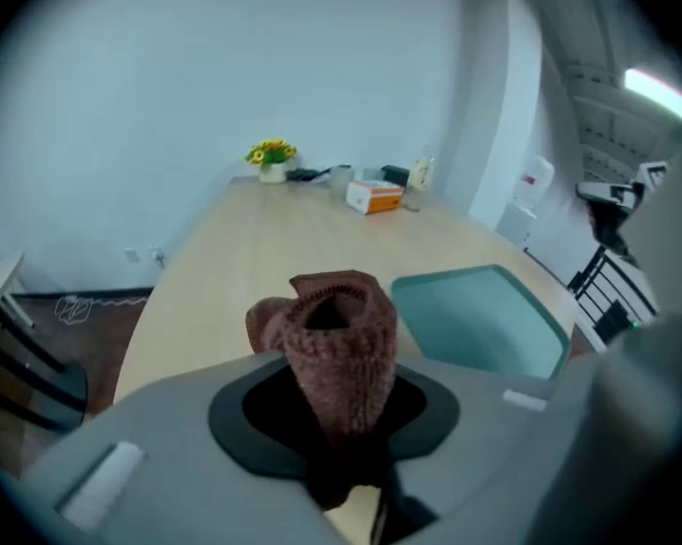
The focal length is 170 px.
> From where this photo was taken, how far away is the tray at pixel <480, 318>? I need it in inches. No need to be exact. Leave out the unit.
9
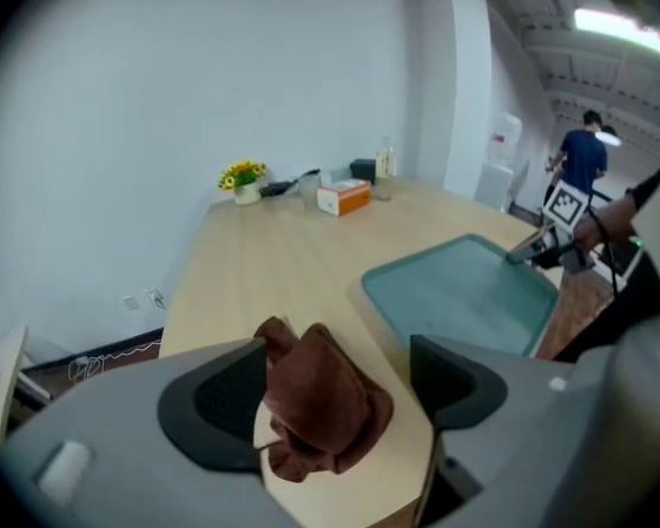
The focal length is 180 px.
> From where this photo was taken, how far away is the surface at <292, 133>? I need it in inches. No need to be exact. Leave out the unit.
28
